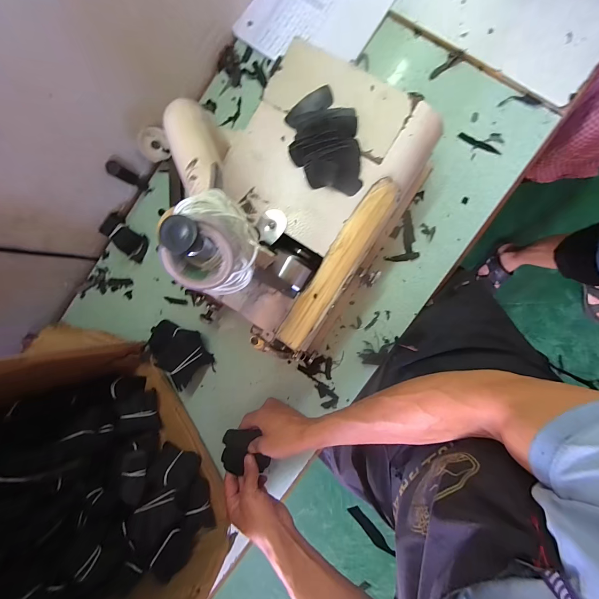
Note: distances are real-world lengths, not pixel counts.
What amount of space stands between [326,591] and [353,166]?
540 mm

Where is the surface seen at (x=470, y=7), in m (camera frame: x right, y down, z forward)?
(0.274, -0.469, 0.477)

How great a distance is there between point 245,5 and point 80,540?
35.69 inches

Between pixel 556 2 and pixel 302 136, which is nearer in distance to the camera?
pixel 302 136

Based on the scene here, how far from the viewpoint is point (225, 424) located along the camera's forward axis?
543mm

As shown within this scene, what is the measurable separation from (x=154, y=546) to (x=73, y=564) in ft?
0.384

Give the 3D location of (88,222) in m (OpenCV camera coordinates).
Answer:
(-0.365, -0.134, 0.514)

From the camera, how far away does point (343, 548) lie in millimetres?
1296

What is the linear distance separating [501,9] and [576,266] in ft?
2.156

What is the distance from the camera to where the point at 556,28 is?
0.460 m

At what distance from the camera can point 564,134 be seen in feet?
2.028

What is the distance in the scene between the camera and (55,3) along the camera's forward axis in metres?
0.325

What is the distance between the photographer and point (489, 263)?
115.1 cm

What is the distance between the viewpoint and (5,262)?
49.4 centimetres

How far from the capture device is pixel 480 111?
481 millimetres

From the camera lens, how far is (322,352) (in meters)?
0.518

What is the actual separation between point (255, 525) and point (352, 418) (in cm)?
21.1

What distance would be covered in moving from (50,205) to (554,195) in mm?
1520

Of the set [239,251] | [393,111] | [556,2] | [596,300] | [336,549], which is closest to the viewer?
[239,251]

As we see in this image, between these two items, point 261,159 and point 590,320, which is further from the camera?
point 590,320

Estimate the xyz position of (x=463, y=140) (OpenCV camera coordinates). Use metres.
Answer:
(0.267, -0.259, 0.485)

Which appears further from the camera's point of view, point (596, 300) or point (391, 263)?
point (596, 300)

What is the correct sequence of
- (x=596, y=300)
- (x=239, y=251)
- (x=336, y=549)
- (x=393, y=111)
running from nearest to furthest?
(x=239, y=251), (x=393, y=111), (x=596, y=300), (x=336, y=549)
